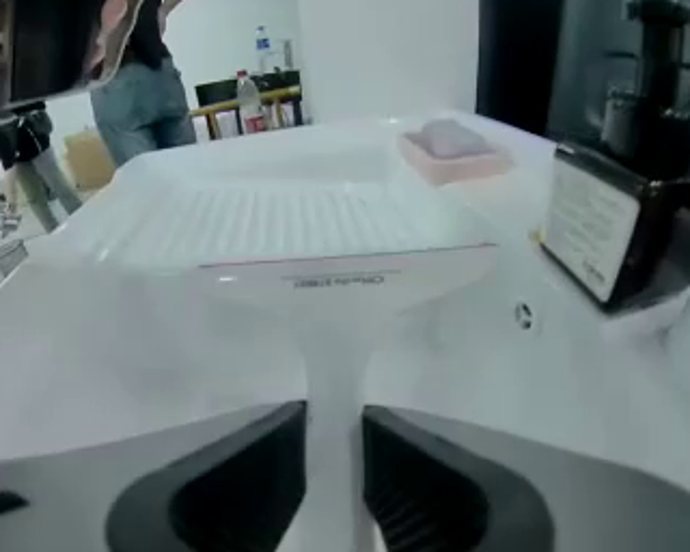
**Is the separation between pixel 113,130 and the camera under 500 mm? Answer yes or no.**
No.

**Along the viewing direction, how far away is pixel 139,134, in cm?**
104.5

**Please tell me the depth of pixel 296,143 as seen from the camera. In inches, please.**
15.6

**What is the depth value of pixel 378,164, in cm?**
38.9

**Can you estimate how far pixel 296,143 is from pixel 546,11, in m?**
0.747

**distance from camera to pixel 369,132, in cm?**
40.0

